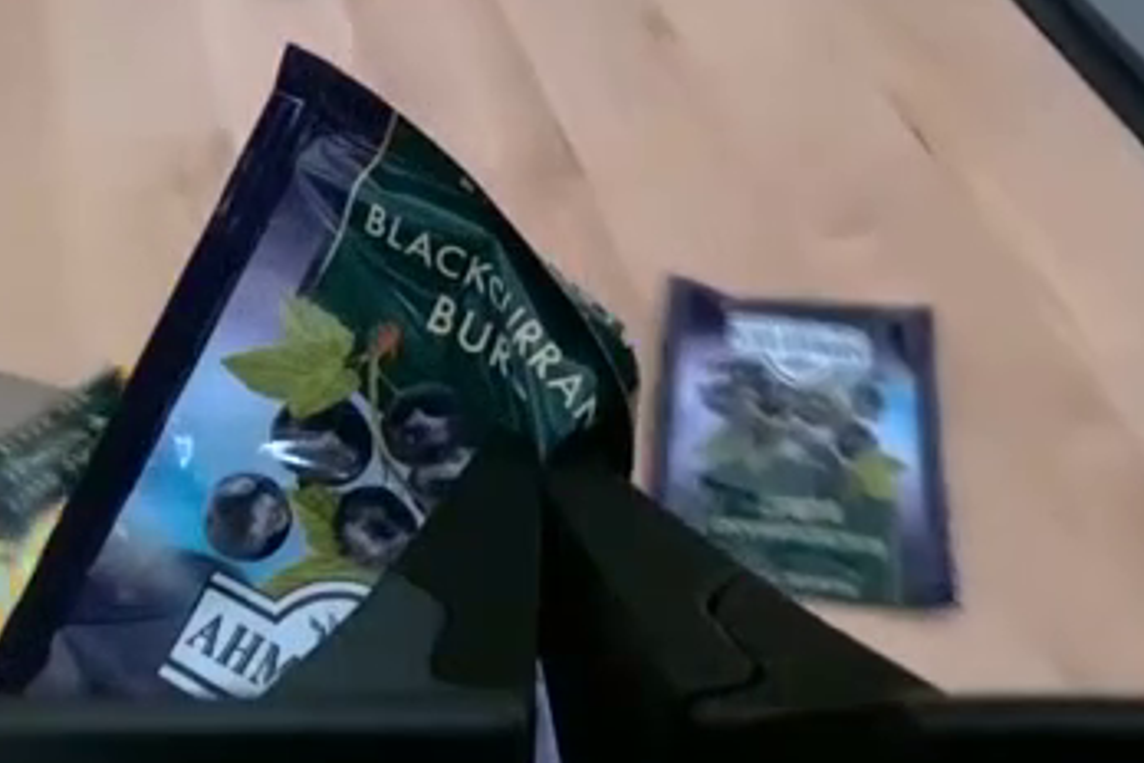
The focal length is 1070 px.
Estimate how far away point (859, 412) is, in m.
0.244
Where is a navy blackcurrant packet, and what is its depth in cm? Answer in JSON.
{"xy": [376, 333], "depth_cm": 11.2}
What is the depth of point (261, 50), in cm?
33.0
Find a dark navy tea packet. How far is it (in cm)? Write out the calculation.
Location: (800, 419)
Endpoints: (659, 430), (937, 458)
Span in the image = √((937 − 659)² + (458 − 430)²) = 279 px
True span ≈ 6.2 cm
Distance from the camera = focal length × true span / span in the image = 1070 × 6.2 / 279 = 23.8 cm
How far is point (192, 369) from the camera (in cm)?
11.4
